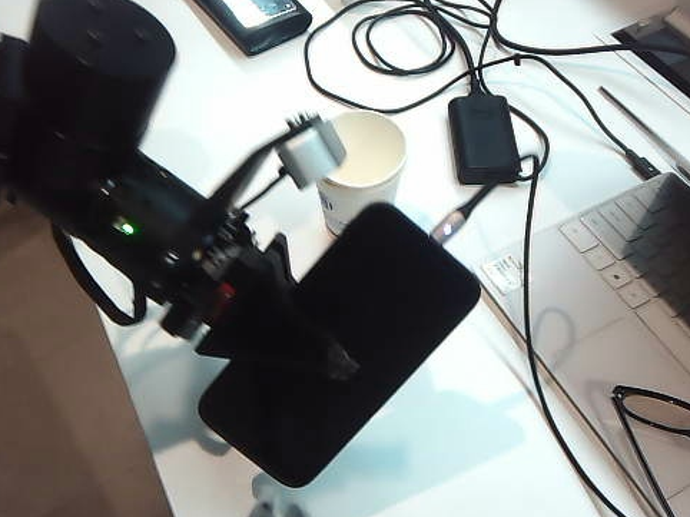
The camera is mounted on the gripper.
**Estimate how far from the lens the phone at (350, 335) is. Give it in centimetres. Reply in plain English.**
From where the picture was taken, the phone at (350, 335) is about 37.1 centimetres away.

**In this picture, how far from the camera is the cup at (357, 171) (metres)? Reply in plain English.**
The camera is separated from the cup at (357, 171) by 0.478 metres.

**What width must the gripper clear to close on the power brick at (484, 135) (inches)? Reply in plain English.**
In reality, the power brick at (484, 135) is 2.1 inches wide.

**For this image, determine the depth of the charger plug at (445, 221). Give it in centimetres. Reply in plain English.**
From the viewpoint of this photo, the charger plug at (445, 221) is 51.0 centimetres away.

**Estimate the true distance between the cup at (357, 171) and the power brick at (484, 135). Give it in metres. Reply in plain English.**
The 3D distance between the cup at (357, 171) and the power brick at (484, 135) comes to 0.155 metres.

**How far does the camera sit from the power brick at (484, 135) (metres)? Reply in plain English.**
The z-distance from the camera to the power brick at (484, 135) is 0.573 metres.

